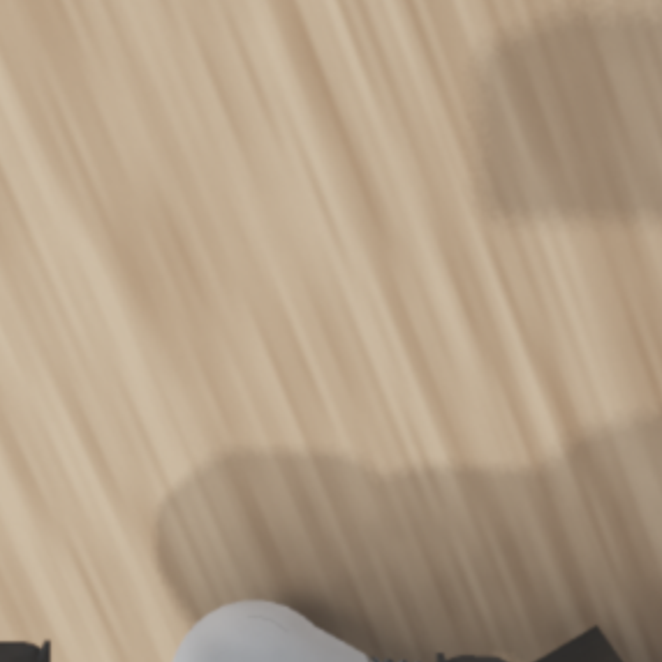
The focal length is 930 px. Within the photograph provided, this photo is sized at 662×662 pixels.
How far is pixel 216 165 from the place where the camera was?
137 millimetres

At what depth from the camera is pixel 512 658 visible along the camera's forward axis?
15.5 centimetres

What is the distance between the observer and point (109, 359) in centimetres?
14.2

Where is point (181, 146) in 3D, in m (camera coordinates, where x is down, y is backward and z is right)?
(-0.027, -0.137, -0.022)

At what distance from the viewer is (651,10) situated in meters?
0.14

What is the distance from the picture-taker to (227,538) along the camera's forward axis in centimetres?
14.8

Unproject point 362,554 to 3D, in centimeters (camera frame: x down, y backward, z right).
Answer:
(3.6, -15.0, 0.5)

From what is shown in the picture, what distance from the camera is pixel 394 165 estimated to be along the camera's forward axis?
139 millimetres

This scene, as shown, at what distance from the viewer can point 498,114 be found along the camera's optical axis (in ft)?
0.46

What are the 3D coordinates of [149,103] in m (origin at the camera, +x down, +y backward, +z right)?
(-0.034, -0.135, -0.027)

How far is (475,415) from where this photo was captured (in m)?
0.15

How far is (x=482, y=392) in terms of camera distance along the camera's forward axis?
146 millimetres
